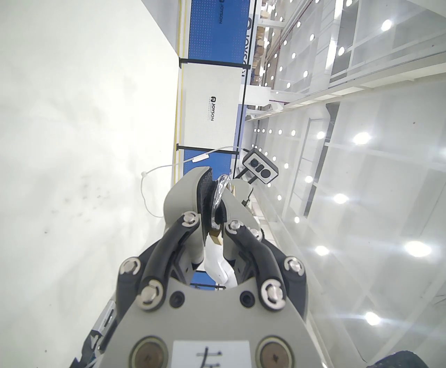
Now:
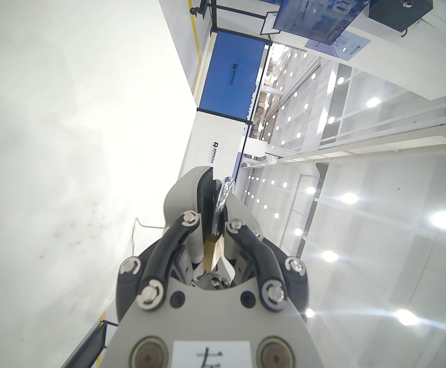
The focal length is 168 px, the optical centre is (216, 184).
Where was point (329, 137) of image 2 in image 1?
[339, 71]
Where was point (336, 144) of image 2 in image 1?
[347, 79]
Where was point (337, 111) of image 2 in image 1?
[347, 39]
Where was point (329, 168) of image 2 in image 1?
[340, 108]
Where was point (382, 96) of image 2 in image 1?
[396, 17]
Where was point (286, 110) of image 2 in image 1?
[290, 45]
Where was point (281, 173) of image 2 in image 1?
[288, 120]
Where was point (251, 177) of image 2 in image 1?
[257, 129]
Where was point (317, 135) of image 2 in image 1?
[326, 71]
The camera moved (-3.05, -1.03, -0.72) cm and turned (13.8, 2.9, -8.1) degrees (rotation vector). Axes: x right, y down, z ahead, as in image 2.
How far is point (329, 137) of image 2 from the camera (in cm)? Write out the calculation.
Same point in image 1: (339, 71)
Lens distortion: too large to triangulate
Estimated depth ≈ 449.9 cm
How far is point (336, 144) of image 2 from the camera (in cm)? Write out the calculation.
Same point in image 1: (347, 79)
Lens distortion: too large to triangulate
Estimated depth ≈ 428.1 cm
